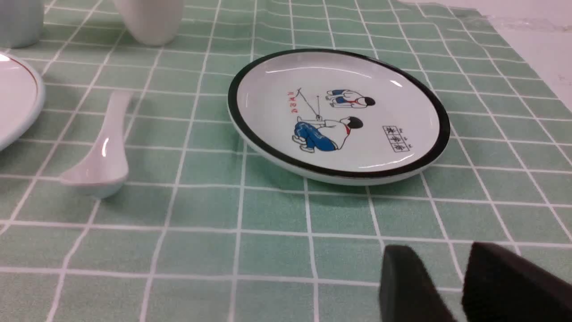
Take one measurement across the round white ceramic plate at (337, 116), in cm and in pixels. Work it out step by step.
Real size ≈ 18.9 cm
Edge pixels: (227, 97), (449, 138)
Size in the image = √((449 - 227)² + (138 - 97)²) = 226 px
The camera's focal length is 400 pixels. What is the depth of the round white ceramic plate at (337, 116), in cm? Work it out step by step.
Depth = focal length × real size / size in the image = 400 × 18.9 / 226 = 33.5 cm
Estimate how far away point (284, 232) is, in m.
0.276
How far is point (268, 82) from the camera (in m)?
0.387
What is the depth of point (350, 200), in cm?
30.4
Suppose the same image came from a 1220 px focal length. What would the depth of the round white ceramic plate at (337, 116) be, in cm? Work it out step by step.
Depth = focal length × real size / size in the image = 1220 × 18.9 / 226 = 102.0 cm
